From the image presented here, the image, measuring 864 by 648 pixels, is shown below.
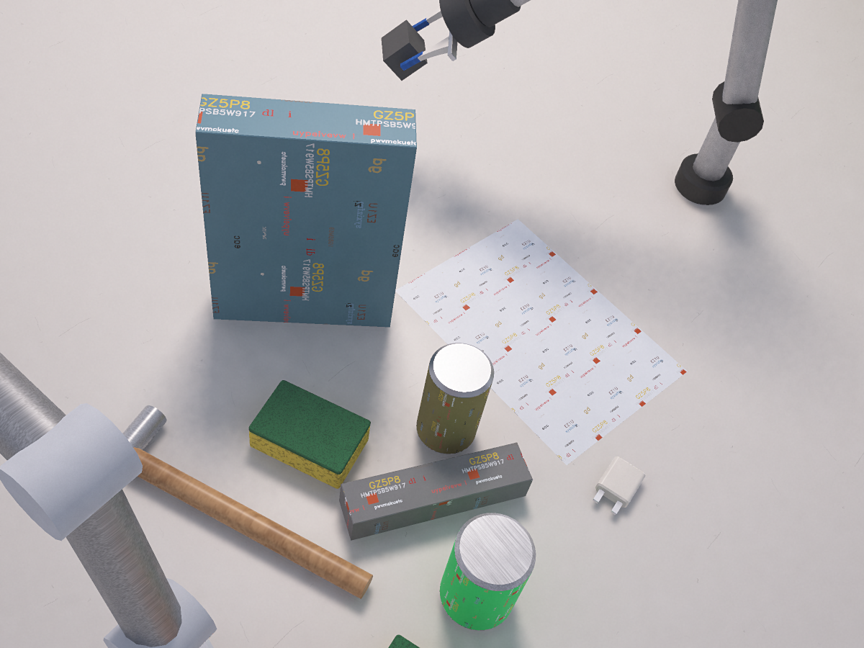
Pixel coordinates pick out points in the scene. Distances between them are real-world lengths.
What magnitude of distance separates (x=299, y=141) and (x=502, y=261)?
0.40 metres

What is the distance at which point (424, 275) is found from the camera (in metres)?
1.17

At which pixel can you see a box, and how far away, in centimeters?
(304, 208), 95.1 centimeters

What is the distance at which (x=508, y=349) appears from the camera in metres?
1.12

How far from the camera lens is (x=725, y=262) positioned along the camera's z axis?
1.25 m

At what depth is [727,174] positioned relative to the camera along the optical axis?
1.30 meters

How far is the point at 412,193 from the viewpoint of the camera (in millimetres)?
1254

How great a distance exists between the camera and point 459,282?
1.17 meters

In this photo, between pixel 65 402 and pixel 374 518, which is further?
pixel 65 402

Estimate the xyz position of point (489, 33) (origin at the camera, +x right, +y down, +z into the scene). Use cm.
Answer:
(6.7, -34.2, 111.7)

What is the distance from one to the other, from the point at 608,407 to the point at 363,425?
291 millimetres

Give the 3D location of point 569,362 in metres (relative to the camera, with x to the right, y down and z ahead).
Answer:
(0.162, 0.045, 1.119)

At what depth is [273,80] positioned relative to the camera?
4.442 ft

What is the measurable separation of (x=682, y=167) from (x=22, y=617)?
96.8 centimetres

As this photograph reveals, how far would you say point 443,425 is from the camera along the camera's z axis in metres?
0.98

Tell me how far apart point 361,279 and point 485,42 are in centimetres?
59.6

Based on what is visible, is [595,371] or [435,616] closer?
[435,616]

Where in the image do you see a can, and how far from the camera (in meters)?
(453, 397), 0.932 meters

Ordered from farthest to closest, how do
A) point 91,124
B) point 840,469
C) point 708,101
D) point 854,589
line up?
point 708,101, point 91,124, point 840,469, point 854,589
